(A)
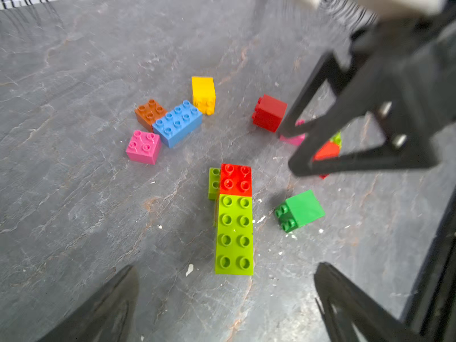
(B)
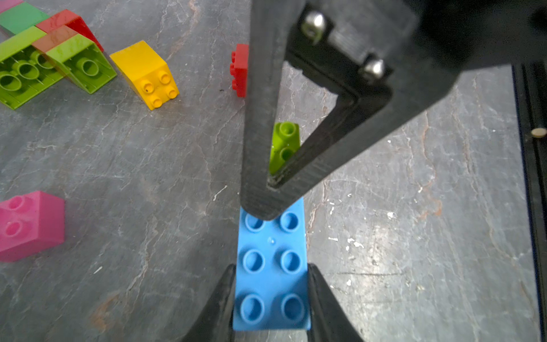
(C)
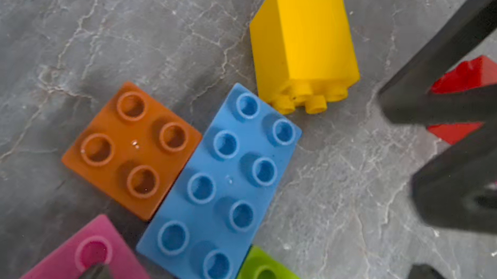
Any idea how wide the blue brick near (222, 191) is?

31 millimetres.

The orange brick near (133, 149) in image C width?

31 millimetres.

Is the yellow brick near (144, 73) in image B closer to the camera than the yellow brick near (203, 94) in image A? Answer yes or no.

Yes.

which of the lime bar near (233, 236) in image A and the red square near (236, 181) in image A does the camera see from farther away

The red square.

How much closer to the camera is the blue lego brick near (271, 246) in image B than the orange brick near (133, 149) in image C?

28 millimetres.

